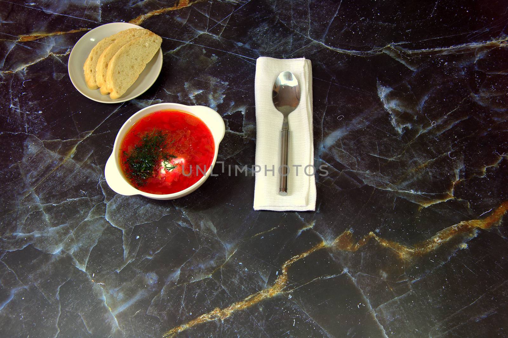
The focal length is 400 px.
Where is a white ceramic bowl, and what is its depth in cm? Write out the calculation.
Position in the image: (193, 110)
Opposite edges: (106, 181), (220, 115)
Size in the image = sqrt((220 - 106)^2 + (181 - 115)^2) = 132 px
Actual size: about 18.9 cm
Distance = focal length * actual size / size in the image = 400 * 18.9 / 132 = 57.3 cm
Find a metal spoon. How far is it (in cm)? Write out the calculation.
Position in the image: (285, 107)
Opposite edges: (283, 195), (287, 71)
Size in the image = sqrt((287 - 283)^2 + (195 - 71)^2) = 124 px
Actual size: about 19.8 cm
Distance = focal length * actual size / size in the image = 400 * 19.8 / 124 = 63.9 cm
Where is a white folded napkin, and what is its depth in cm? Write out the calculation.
Position in the image: (272, 139)
Opposite edges: (281, 60), (286, 209)
Size in the image = sqrt((286 - 281)^2 + (209 - 60)^2) = 149 px
Actual size: about 23.3 cm
Distance = focal length * actual size / size in the image = 400 * 23.3 / 149 = 62.6 cm
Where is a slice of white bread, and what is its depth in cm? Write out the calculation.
Position in the image: (130, 63)
Opposite edges: (109, 96), (154, 34)
Size in the image = sqrt((154 - 109)^2 + (96 - 34)^2) = 77 px
Actual size: about 12.4 cm
Distance = focal length * actual size / size in the image = 400 * 12.4 / 77 = 64.4 cm
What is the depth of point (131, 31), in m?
0.665
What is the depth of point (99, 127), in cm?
65.6
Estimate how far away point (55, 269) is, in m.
0.588
